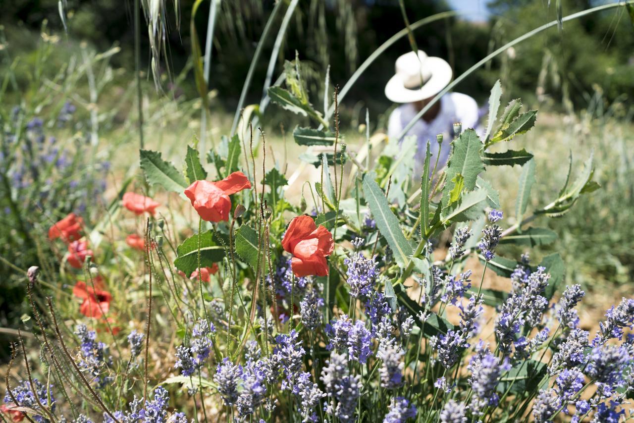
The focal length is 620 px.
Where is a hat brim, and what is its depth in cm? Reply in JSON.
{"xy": [425, 90], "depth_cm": 284.7}
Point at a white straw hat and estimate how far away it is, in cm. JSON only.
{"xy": [418, 78], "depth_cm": 294.3}
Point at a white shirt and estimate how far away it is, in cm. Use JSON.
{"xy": [436, 126], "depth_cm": 302.2}
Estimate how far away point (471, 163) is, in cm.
119.3
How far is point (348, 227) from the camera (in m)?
1.382
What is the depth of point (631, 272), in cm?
253.4
